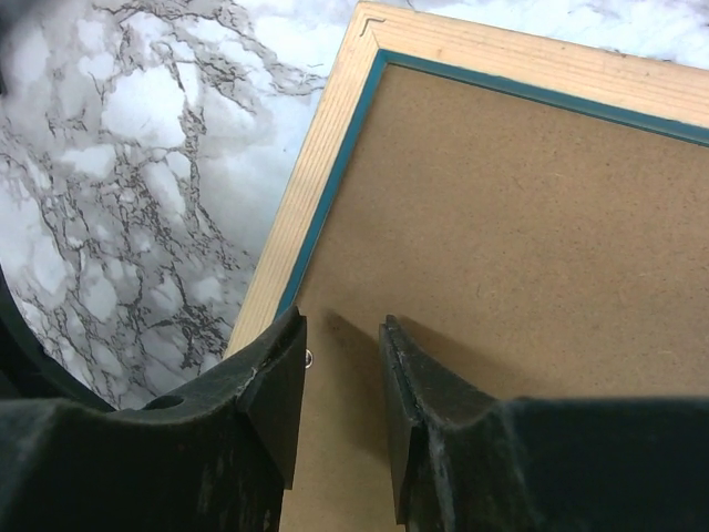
Query: distance the spot at x=111, y=200 and the spot at x=75, y=154
(in centimetres) Roughly is fine.
Result: ~4 centimetres
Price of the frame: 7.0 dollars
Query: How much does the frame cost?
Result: 7.0 dollars
Query: Say the depth of the spot at x=266, y=49. (in centimetres) Roughly is fine.
Result: ~19 centimetres
Query: Let me know the depth of the backing board near x=521, y=222. (in centimetres) Roughly is fine.
Result: ~14 centimetres
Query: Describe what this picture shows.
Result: Two dark gripper fingers are over a brown board with a light wooden frame and a blue-green inner edge, lying on a marble-patterned surface.
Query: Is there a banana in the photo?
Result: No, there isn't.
Query: How far do you reckon the backing board near x=521, y=222 is from the spot at x=575, y=293 (centimetres)? Roughly is fine.
Result: ~3 centimetres
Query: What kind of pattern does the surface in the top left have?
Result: grey and white marble veining
